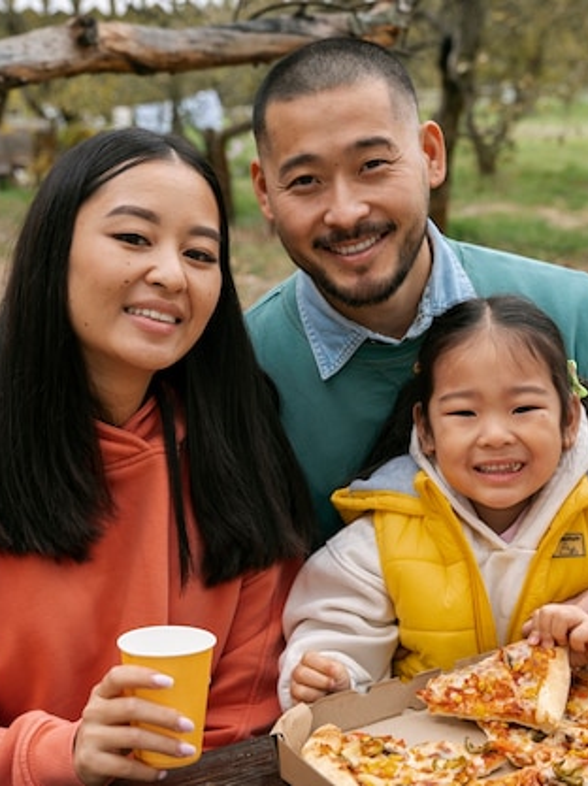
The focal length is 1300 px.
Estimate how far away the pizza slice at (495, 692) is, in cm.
223.0
